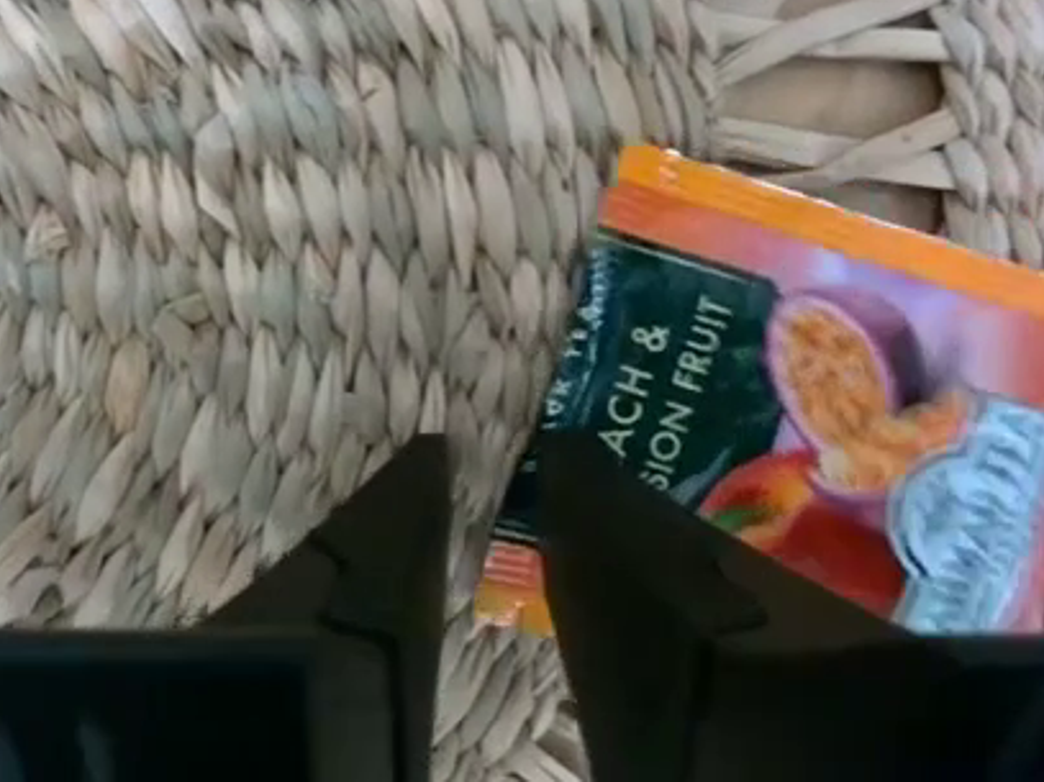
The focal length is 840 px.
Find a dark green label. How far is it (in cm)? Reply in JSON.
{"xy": [660, 385], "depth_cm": 9.5}
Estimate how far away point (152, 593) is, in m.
0.090
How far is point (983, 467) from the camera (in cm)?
9.6
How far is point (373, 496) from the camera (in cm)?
8.5
